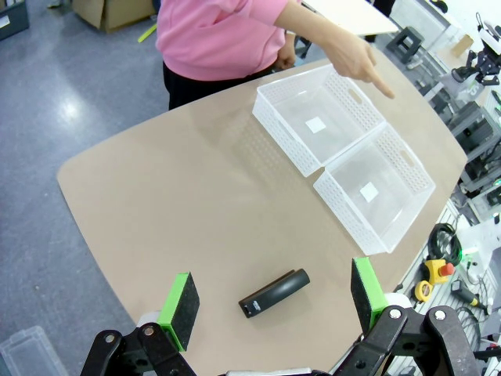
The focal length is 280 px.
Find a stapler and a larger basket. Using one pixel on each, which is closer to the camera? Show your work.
Stapler: at (274, 292), depth ≈ 43.7 cm
Larger basket: at (348, 220), depth ≈ 55.3 cm
Comparison: 43.7 < 55.3
Answer: stapler
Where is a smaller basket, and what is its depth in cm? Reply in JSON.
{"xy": [274, 133], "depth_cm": 60.2}
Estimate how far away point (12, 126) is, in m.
1.28
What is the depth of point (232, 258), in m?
0.48
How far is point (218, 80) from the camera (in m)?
0.73
